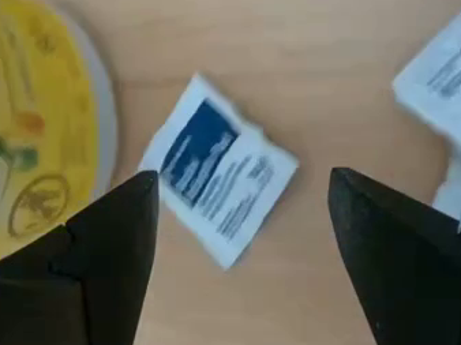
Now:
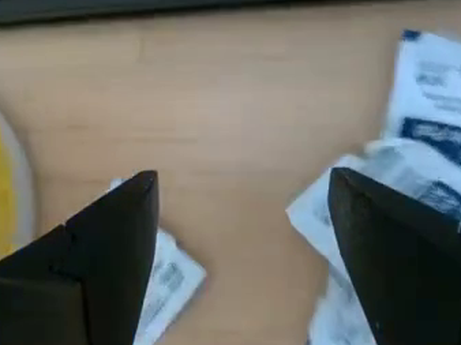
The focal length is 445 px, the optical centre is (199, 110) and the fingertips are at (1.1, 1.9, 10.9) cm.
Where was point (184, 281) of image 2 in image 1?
[274, 175]
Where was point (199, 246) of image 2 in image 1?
[289, 136]
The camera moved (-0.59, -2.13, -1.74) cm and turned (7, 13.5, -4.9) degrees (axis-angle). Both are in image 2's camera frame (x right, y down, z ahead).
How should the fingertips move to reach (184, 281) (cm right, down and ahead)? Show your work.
Match in image 1: (274, 175)
Lens distortion: small
With the camera's turn undone = (274, 175) rotated by (-7, -13.5, 4.9) degrees = (161, 233)
Shift in y = 233 − 281 = -48 px
Pixels from centre = 233 − 110 = 123 px
Depth = (focal length × move down − pixels from centre × move ahead) / shift = (445 × (-2.13) − 123 × (-1.74)) / (-48) = (-947.85 − (-214.02)) / (-48) = -733.83 / (-48) = 15.3 cm
Right of the camera = (x − centre x) × depth / focal length = (184 − 199) × 15.3 / 445 = -0.5 cm
Down from the camera = (y − centre y) × depth / focal length = (281 − 110) × 15.3 / 445 = 5.9 cm
Offset = (right, down, depth) − fingertips = (-0.5, 5.9, 15.3) − (1.1, 1.9, 10.9) = (-1.6, 4.0, 4.4) cm
Between the fingers? no
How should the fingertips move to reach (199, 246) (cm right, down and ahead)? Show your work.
Match in image 1: (289, 136)
Lens distortion: small
With the camera's turn undone = (289, 136) rotated by (-7, -13.5, 4.9) degrees = (179, 194)
Shift in y = 194 − 246 = -52 px
Pixels from centre = 194 − 110 = 84 px
Depth = (focal length × move down − pixels from centre × move ahead) / shift = (445 × (-2.13) − 84 × (-1.74)) / (-52) = (-947.85 − (-146.16)) / (-52) = -801.69 / (-52) = 15.4 cm
Right of the camera = (x − centre x) × depth / focal length = (199 − 199) × 15.4 / 445 = 0.0 cm
Down from the camera = (y − centre y) × depth / focal length = (246 − 110) × 15.4 / 445 = 4.7 cm
Offset = (right, down, depth) − fingertips = (0.0, 4.7, 15.4) − (1.1, 1.9, 10.9) = (-1.1, 2.8, 4.5) cm
Between the fingers? no
